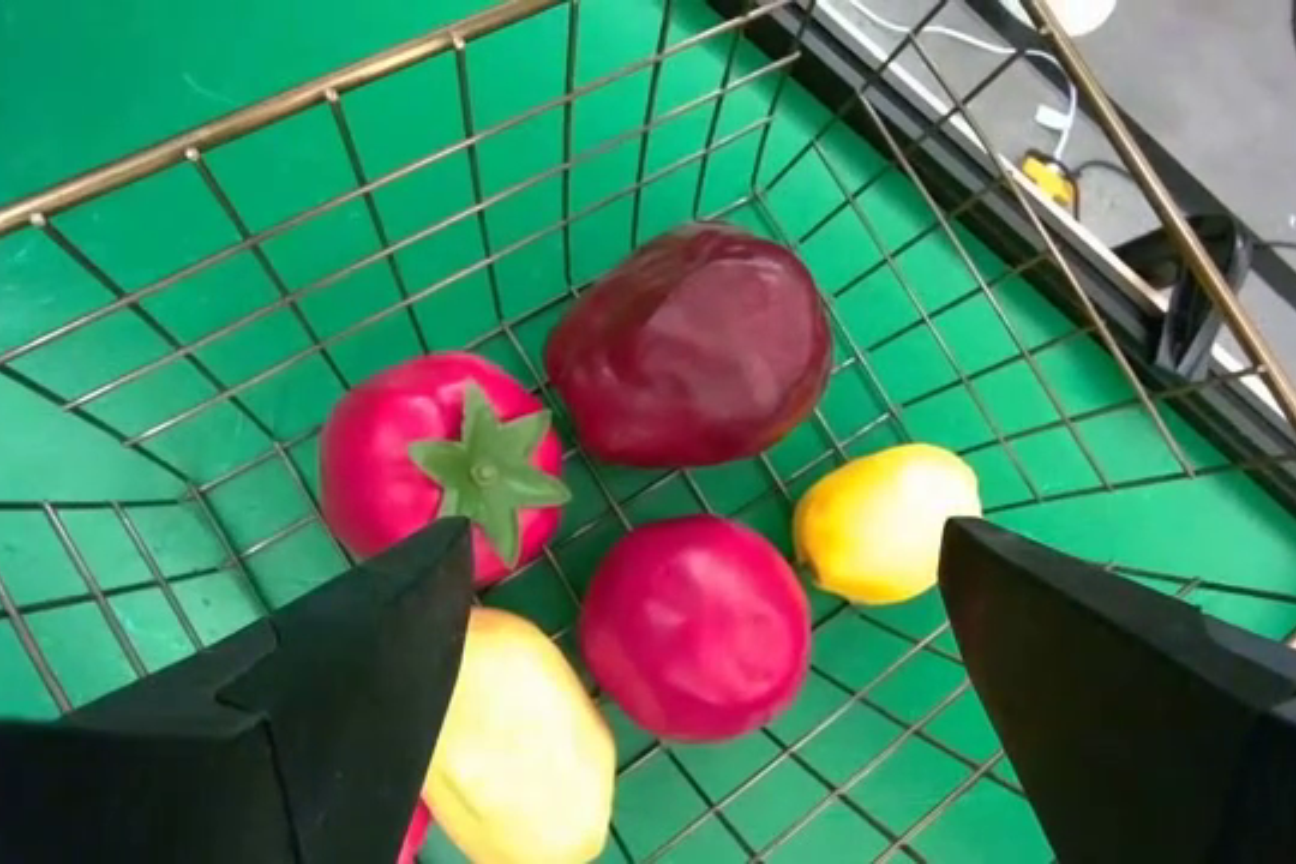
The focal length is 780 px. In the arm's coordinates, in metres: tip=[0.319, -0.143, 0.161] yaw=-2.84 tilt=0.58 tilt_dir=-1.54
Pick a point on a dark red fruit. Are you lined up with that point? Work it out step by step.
Dark red fruit: pixel (690, 344)
Going straight down, the gripper lands at: (615, 576)
Offset right in the image ≈ 0.017 m
Offset up in the image ≈ 0.064 m
Image right, in the arm's axes = (cos(yaw), sin(yaw)) = (cos(-2.84), sin(-2.84)) = (-0.955, -0.297)
Image up, in the arm's axes = (-sin(yaw), cos(yaw)) = (0.297, -0.955)
Move = offset right · image right + offset up · image up = 0.017 · (-0.955, -0.297) + 0.064 · (0.297, -0.955) = (0.003, -0.066) m
Target = tip + move = (0.319, -0.143) + (0.003, -0.066) = (0.322, -0.209) m
Length of the move = √(0.003² + (-0.066)²) = 0.066 m
Lined up (within 0.02 m)? 0.066 ≥ 0.02, so no
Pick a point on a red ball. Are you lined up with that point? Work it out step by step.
Red ball: pixel (694, 627)
Going straight down, the gripper lands at: (615, 576)
Offset right in the image ≈ 0.021 m
Offset up in the image ≈ -0.014 m
Image right, in the arm's axes = (cos(yaw), sin(yaw)) = (cos(-2.84), sin(-2.84)) = (-0.955, -0.297)
Image up, in the arm's axes = (-sin(yaw), cos(yaw)) = (0.297, -0.955)
Move = offset right · image right + offset up · image up = 0.021 · (-0.955, -0.297) + (-0.014) · (0.297, -0.955) = (-0.024, 0.007) m
Target = tip + move = (0.319, -0.143) + (-0.024, 0.007) = (0.295, -0.136) m
Length of the move = √((-0.024)² + 0.007²) = 0.025 m
Lined up (within 0.02 m)? 0.025 ≥ 0.02, so no
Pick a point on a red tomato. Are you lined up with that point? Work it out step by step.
Red tomato: pixel (442, 469)
Going straight down, the gripper lands at: (615, 576)
Offset right in the image ≈ -0.048 m
Offset up in the image ≈ 0.027 m
Image right, in the arm's axes = (cos(yaw), sin(yaw)) = (cos(-2.84), sin(-2.84)) = (-0.955, -0.297)
Image up, in the arm's axes = (-sin(yaw), cos(yaw)) = (0.297, -0.955)
Move = offset right · image right + offset up · image up = -0.048 · (-0.955, -0.297) + 0.027 · (0.297, -0.955) = (0.054, -0.012) m
Target = tip + move = (0.319, -0.143) + (0.054, -0.012) = (0.373, -0.155) m
Length of the move = √(0.054² + (-0.012)²) = 0.055 m
Lined up (within 0.02 m)? 0.055 ≥ 0.02, so no
